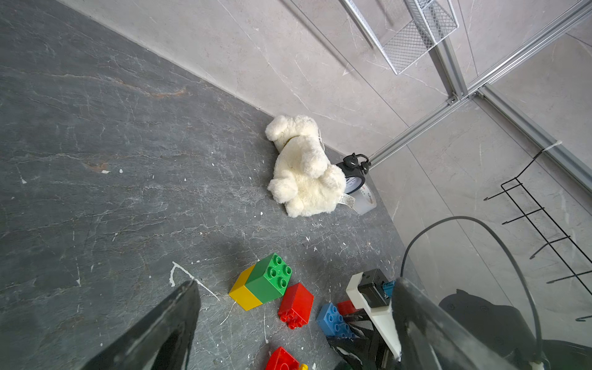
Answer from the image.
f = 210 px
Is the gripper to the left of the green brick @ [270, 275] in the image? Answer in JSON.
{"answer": false}
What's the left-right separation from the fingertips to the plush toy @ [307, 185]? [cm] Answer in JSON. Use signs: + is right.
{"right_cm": 2.3}
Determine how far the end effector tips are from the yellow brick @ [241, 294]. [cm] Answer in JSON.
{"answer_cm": 19.0}
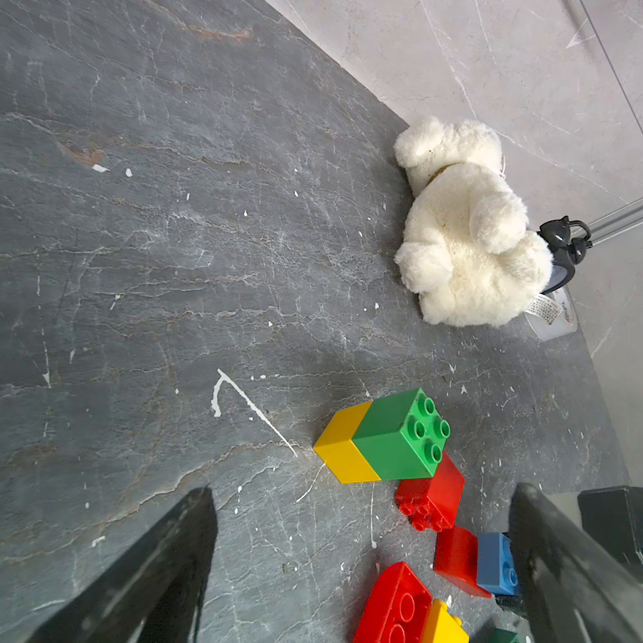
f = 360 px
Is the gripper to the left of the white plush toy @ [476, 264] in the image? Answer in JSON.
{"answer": true}
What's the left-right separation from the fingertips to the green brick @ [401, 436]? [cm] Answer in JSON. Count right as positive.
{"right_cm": 2.0}
